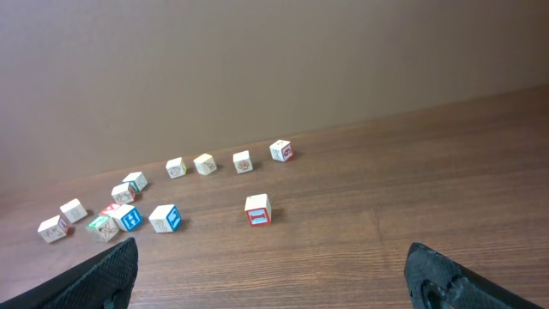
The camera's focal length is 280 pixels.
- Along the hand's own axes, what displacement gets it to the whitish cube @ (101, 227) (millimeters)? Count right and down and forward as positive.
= [-267, 212, 270]
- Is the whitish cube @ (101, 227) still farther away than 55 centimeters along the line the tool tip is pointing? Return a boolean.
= False
